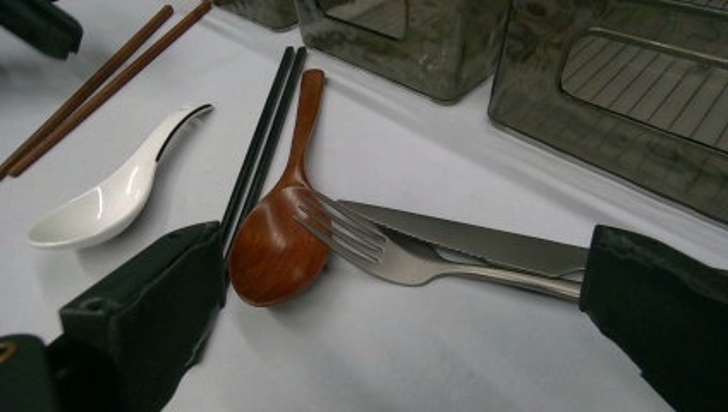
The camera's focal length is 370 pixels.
**Check: the fork at (404, 249) nearer than 0.07 m to camera?**
no

**Point (680, 302) or point (308, 371): which one is farther away from the camera?**
point (308, 371)

**Measure how much further back point (265, 30) is relative to point (512, 155). Measure in metres.**
0.136 m

